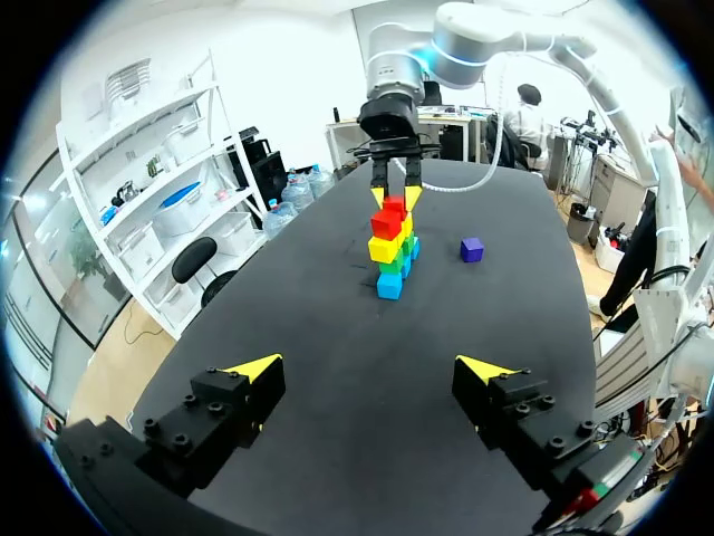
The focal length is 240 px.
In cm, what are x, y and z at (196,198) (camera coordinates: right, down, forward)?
(-107.4, -47.1, 113.8)

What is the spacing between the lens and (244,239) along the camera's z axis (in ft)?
5.344

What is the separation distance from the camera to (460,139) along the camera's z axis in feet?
6.929

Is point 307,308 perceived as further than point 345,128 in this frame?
No

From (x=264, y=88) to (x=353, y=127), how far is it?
1552 millimetres

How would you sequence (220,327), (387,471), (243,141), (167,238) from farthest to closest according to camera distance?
(243,141) > (167,238) > (220,327) > (387,471)

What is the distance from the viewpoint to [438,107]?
232.4 cm

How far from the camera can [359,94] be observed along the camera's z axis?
2827 mm

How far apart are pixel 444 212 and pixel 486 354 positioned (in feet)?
1.163

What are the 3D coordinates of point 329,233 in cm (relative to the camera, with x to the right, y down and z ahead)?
(-8.6, -8.8, 52.0)

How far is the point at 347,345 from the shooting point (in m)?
0.311

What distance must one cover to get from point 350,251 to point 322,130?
111.00 inches

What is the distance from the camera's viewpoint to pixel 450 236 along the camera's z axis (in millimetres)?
448

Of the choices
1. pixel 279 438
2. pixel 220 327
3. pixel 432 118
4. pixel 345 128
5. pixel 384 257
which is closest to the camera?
pixel 279 438

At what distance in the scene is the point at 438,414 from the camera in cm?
22.1

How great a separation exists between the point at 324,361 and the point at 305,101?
2950 millimetres

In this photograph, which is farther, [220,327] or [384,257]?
[220,327]

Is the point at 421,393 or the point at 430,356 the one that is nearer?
the point at 421,393

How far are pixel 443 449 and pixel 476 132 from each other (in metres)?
2.835

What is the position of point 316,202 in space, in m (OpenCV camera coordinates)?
(-0.151, -0.207, 0.659)

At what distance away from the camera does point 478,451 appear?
0.177 meters

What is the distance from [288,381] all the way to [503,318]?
1.025 ft

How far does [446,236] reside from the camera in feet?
1.475
